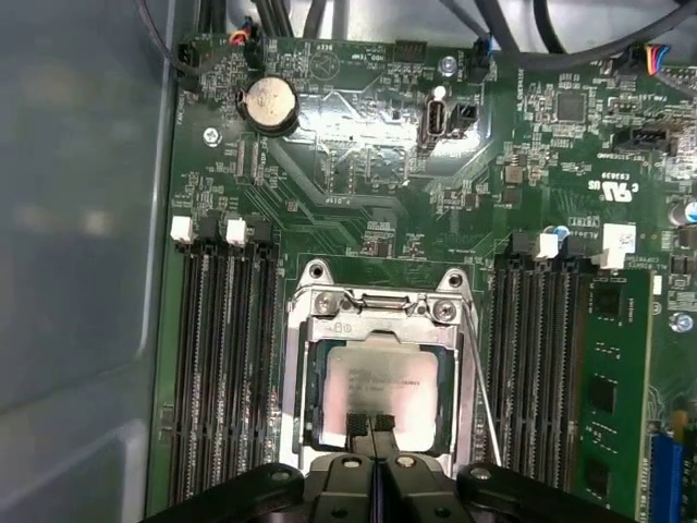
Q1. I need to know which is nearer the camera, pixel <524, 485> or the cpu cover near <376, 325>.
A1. pixel <524, 485>

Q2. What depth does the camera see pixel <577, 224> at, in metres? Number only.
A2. 0.175

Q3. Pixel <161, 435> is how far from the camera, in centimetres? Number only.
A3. 17.1

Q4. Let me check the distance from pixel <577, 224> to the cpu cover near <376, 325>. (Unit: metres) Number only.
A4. 0.092

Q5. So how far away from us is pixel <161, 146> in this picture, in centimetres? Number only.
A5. 17.1

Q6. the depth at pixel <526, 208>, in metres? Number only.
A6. 0.175

